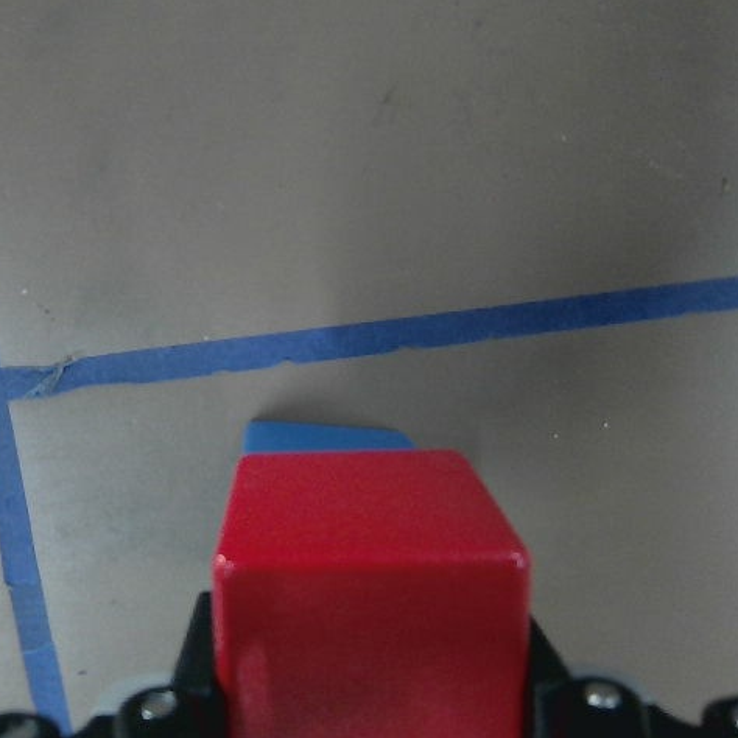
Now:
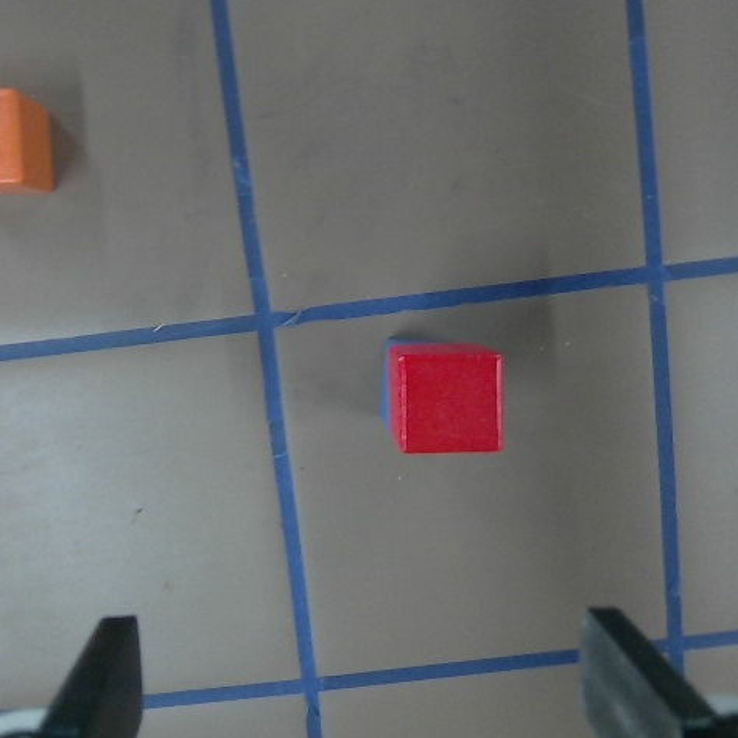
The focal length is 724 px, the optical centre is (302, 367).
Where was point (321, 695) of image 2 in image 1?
out of view
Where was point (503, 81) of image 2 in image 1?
out of view
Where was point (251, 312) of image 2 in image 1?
out of view
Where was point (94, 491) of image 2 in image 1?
out of view
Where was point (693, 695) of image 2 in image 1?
on the gripper
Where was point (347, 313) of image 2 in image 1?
[164, 369]
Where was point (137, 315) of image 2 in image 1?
out of view
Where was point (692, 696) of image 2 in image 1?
on the gripper
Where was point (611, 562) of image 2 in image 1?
out of view
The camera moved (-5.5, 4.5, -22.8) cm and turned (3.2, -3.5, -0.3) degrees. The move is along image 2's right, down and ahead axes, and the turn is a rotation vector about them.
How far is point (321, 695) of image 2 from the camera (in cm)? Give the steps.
In image 1: out of view, so can't triangulate
Depth by eye ≈ 47.2 cm
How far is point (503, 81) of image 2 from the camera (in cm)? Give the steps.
In image 1: out of view, so can't triangulate
Depth by eye ≈ 42.1 cm
